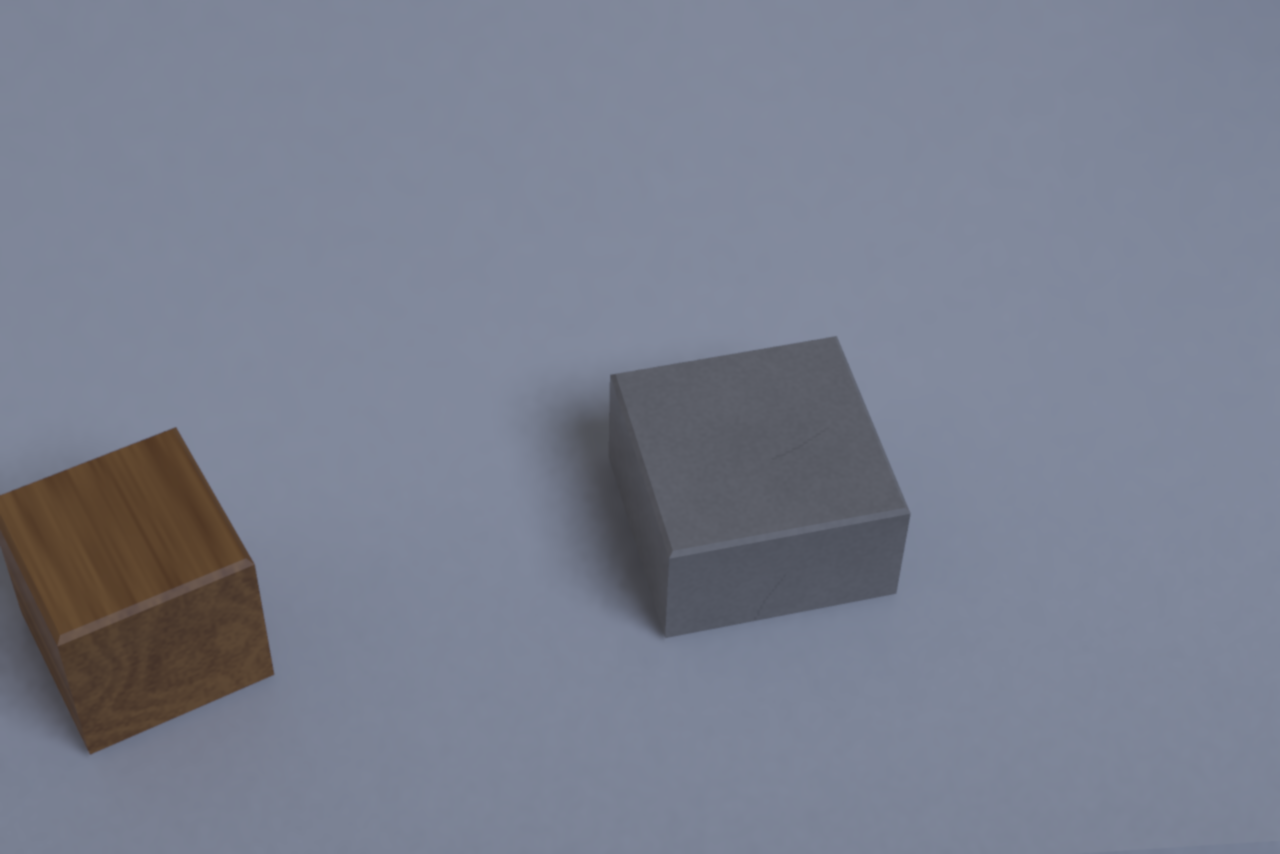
The depth of the cube at (134, 588) is 284 mm.
The depth of the block at (755, 486) is 306 mm.
The distance between the lens and the spot at pixel (338, 30) is 396 mm.
Measured point to point, the block at (755, 486) and the spot at pixel (151, 405) are 95 mm apart.
By my estimate, the spot at pixel (1151, 538) is 326 mm from the camera.
Relative to the camera, the spot at pixel (121, 398) sits at a depth of 339 mm.
In this photo, of the spot at pixel (185, 540) and the spot at pixel (973, 218), the more distant one is the spot at pixel (973, 218).
In camera coordinates, the spot at pixel (233, 647) has a depth of 298 mm.
